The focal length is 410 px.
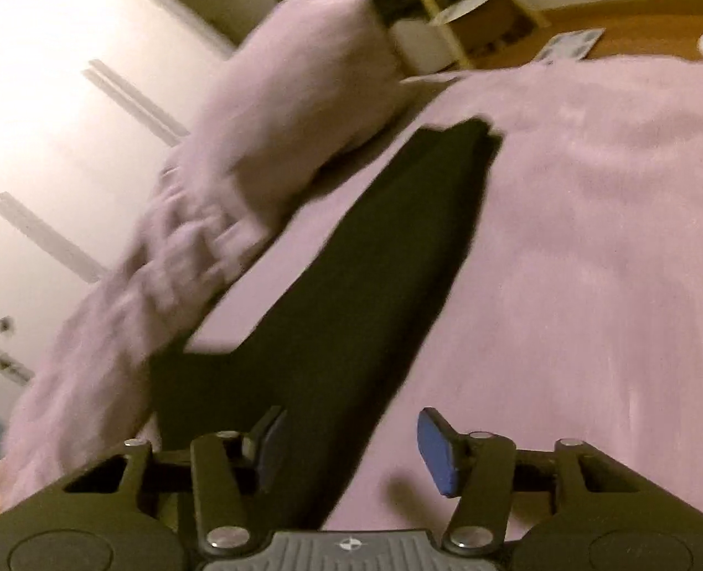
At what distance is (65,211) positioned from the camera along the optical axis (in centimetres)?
165.7

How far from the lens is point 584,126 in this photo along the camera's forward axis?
24.1 centimetres

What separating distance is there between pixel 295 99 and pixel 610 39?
155.3 centimetres

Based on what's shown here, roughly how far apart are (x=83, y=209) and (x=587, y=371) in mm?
2126

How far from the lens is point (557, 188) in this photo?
22.8 cm

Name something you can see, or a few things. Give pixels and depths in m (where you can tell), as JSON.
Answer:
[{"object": "bed", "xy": [622, 222], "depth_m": 0.180}, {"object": "sleeve", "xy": [378, 289]}]

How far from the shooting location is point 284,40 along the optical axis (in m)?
0.419

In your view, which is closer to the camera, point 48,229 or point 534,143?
point 534,143

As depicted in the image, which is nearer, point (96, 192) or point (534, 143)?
point (534, 143)

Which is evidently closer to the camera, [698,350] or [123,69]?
[698,350]

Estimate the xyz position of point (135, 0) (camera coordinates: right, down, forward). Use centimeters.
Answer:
(-97.1, -132.7, 137.1)

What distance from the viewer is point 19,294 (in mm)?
1666

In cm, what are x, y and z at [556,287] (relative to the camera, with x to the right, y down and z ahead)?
(10.4, -0.1, 19.3)

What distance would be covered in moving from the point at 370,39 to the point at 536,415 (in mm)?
404

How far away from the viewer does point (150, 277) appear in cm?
52.4

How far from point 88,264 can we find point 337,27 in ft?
6.376

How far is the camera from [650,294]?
0.489 ft

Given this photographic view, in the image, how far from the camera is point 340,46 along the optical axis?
0.391m
